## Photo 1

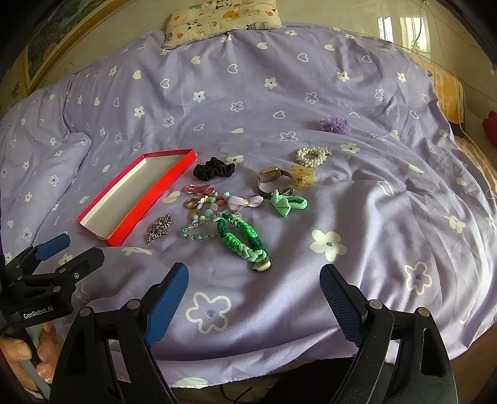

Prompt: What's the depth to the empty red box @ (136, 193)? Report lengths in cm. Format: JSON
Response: {"answer_cm": 38.5}

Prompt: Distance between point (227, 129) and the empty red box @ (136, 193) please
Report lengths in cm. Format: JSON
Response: {"answer_cm": 29.0}

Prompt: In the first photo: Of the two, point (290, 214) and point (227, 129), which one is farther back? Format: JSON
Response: {"answer": "point (227, 129)"}

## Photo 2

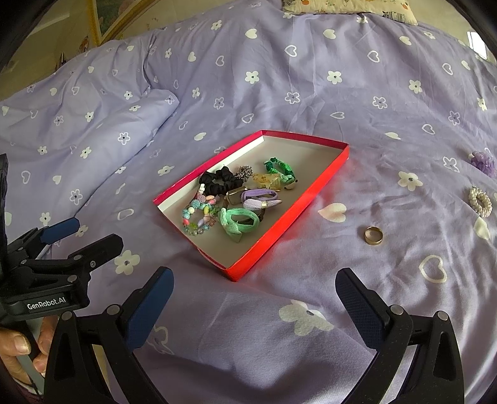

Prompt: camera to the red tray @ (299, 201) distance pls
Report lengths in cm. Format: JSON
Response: {"answer_cm": 21.8}

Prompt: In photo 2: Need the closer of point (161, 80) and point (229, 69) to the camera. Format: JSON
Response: {"answer": "point (229, 69)"}

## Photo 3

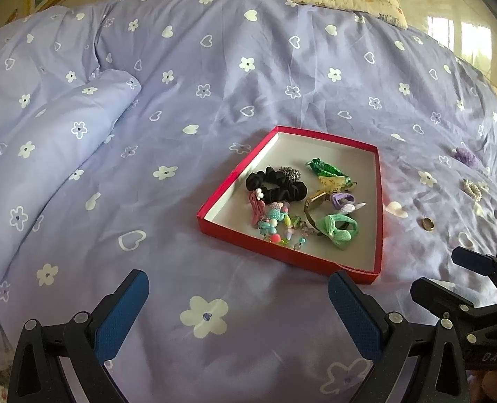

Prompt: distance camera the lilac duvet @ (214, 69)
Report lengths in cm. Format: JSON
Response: {"answer_cm": 49.1}

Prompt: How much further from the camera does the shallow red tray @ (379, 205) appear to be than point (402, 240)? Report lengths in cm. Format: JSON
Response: {"answer_cm": 3.6}

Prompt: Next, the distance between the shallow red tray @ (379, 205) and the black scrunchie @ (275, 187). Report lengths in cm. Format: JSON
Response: {"answer_cm": 15.2}

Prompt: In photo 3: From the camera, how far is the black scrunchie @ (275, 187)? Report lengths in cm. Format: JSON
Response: {"answer_cm": 31.2}

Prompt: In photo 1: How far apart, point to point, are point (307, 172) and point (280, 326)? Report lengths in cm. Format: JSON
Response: {"answer_cm": 22.0}

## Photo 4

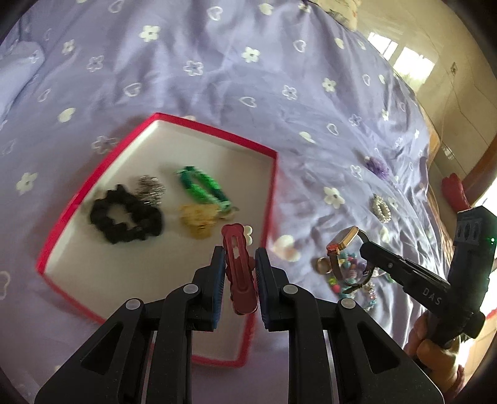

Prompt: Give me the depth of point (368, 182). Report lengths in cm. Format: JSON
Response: {"answer_cm": 37.5}

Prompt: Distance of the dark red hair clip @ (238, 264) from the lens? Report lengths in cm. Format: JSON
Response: {"answer_cm": 11.1}

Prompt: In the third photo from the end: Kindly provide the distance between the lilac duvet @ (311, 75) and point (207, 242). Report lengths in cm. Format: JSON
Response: {"answer_cm": 49.7}

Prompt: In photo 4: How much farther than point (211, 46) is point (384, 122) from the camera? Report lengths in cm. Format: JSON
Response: {"answer_cm": 16.2}

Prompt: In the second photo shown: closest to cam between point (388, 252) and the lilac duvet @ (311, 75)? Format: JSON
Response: {"answer": "point (388, 252)"}

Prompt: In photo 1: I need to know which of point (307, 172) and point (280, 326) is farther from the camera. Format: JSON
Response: {"answer": "point (307, 172)"}

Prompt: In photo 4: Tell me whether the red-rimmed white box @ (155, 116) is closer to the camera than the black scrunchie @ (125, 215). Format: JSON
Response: {"answer": false}

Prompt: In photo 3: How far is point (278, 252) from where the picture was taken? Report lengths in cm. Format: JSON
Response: {"answer_cm": 20.9}

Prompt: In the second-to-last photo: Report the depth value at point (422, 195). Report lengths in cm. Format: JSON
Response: {"answer_cm": 28.0}

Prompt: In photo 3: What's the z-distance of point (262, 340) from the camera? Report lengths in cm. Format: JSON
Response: {"answer_cm": 14.9}

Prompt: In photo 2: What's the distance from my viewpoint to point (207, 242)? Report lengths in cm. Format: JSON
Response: {"answer_cm": 23.7}

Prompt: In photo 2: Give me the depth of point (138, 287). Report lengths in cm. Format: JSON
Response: {"answer_cm": 18.9}

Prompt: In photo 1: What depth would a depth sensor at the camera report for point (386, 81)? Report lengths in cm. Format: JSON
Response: {"answer_cm": 40.6}

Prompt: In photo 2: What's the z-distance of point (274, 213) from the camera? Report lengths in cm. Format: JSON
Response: {"answer_cm": 24.8}

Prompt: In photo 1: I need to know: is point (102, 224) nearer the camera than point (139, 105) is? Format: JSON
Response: {"answer": true}

